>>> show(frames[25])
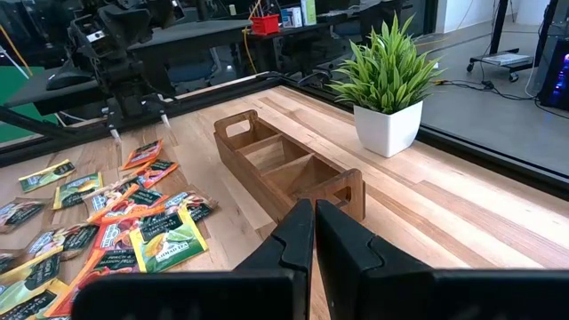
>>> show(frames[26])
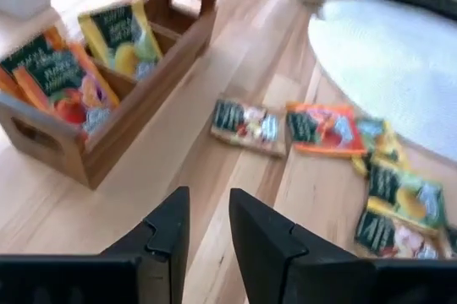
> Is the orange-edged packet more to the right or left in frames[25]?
left
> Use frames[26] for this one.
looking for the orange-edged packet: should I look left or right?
right
